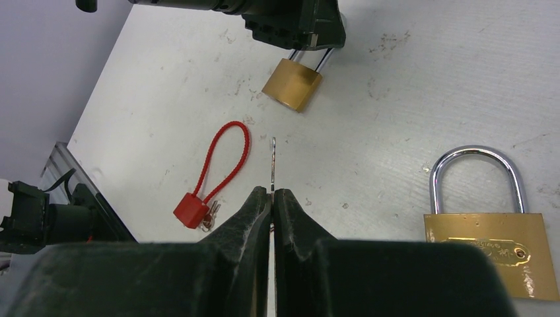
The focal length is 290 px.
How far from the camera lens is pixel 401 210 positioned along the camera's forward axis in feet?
0.759

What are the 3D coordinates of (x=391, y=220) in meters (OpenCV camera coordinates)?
(0.093, 0.051, 0.234)

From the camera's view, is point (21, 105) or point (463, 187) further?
point (21, 105)

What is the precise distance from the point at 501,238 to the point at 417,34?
0.183 m

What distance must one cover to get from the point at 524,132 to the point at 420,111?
2.78 inches

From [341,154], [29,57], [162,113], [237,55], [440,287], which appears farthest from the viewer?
[29,57]

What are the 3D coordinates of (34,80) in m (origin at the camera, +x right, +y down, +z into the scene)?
(-0.495, -0.157, 0.577)

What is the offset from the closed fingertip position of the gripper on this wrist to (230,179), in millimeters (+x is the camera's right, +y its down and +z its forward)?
(-52, 7, 188)

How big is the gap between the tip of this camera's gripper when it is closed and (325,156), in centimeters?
14.1

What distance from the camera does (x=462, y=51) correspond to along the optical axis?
234 millimetres

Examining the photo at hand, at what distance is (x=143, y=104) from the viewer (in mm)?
493

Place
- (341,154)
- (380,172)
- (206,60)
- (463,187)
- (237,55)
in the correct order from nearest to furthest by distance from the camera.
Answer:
(463,187) < (380,172) < (341,154) < (237,55) < (206,60)

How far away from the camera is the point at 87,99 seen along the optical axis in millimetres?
658

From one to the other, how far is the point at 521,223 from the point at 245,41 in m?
0.347

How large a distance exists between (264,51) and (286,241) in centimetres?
32.2

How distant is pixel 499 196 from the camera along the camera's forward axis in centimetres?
19.8

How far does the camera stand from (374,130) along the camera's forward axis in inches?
10.23

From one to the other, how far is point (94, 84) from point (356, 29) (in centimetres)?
62.2

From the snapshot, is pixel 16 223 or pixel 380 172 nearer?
pixel 380 172

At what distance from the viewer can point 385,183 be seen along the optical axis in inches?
9.55

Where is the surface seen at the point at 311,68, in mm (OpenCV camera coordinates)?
(37, -99, 315)

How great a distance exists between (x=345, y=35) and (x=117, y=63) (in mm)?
503

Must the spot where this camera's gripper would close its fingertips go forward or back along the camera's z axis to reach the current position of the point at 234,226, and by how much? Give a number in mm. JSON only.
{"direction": "back", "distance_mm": 57}

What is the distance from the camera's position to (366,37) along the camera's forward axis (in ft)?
0.941

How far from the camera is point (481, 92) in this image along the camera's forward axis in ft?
0.723

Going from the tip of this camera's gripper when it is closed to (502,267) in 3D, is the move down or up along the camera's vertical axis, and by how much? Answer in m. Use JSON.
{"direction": "down", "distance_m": 0.050}

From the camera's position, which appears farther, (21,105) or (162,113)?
(21,105)
